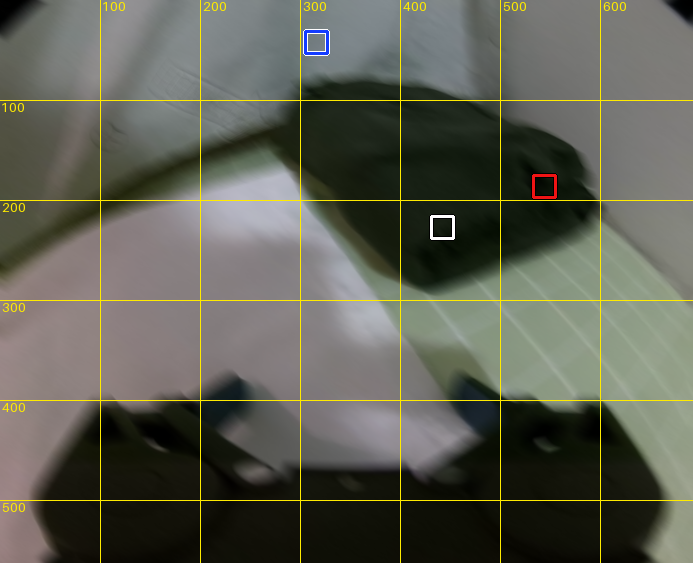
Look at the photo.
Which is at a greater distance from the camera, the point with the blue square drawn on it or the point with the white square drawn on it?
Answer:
the point with the blue square drawn on it
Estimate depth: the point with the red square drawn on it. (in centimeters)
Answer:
roughly 20.7 cm
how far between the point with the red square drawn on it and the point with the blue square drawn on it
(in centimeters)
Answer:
roughly 26.0 cm
